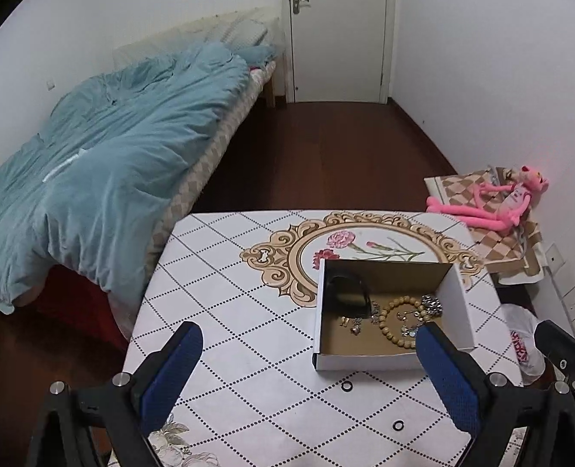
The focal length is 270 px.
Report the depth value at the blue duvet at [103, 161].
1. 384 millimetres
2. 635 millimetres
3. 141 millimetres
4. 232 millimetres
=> 1
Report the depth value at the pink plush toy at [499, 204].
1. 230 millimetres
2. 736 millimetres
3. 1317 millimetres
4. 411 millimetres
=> 2
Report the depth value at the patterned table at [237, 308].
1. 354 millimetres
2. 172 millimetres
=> 1
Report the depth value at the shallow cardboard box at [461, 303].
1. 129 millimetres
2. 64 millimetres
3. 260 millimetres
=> 3
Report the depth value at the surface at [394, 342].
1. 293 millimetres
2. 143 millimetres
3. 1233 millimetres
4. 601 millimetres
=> 1
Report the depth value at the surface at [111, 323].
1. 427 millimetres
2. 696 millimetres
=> 1
